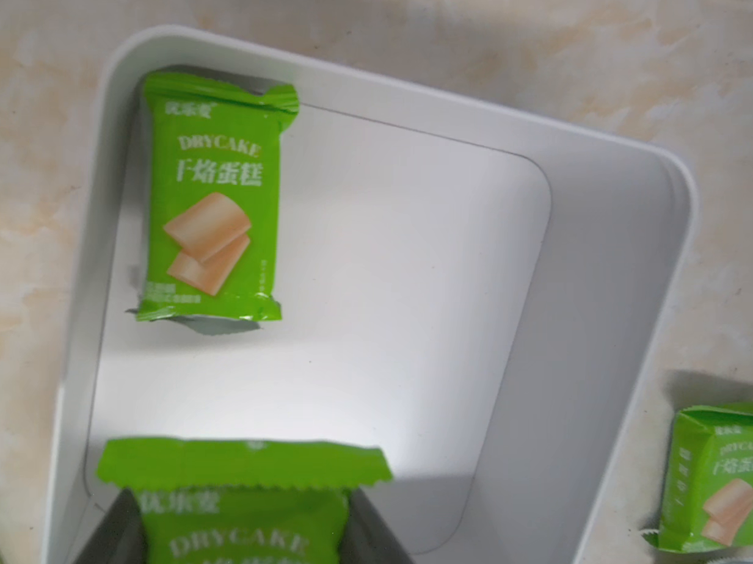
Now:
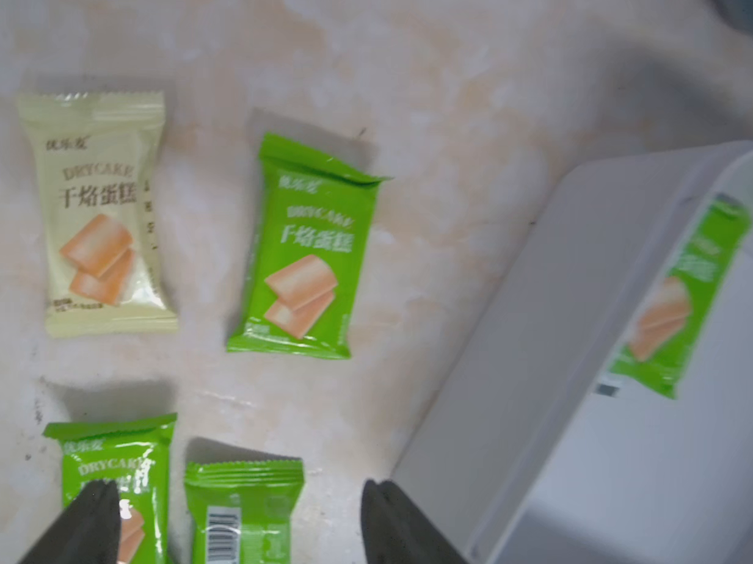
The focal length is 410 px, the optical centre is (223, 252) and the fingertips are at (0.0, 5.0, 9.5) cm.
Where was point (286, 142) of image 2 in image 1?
out of view
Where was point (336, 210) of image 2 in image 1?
out of view
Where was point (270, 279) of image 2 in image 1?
out of view
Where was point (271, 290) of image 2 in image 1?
out of view
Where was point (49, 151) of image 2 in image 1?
out of view
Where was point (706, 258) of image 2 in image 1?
[248, 160]
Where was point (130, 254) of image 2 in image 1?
out of view
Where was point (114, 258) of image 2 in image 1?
out of view
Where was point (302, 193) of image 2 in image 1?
out of view
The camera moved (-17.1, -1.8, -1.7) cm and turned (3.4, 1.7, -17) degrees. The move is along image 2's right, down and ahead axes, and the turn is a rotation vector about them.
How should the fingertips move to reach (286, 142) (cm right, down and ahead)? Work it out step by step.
In image 1: out of view, so can't triangulate
Depth ≈ 16.0 cm
Right of the camera ≈ 2.5 cm
Down from the camera ≈ -4.0 cm
Offset = (right, down, depth) − fingertips = (2.5, -4.0, 16.0) − (0.0, 5.0, 9.5) = (2.5, -9.0, 6.5) cm
Between the fingers? no
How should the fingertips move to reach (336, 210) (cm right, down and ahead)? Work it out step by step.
In image 1: out of view, so can't triangulate
Depth ≈ 16.2 cm
Right of the camera = (x − centre x) × depth ÷ focal length = (336 − 223) × 16.2 ÷ 410 = 4.5 cm
Down from the camera = (y − centre y) × depth ÷ focal length = (210 − 252) × 16.2 ÷ 410 = -1.7 cm
Offset = (right, down, depth) − fingertips = (4.5, -1.7, 16.2) − (0.0, 5.0, 9.5) = (4.5, -6.7, 6.7) cm
Between the fingers? no
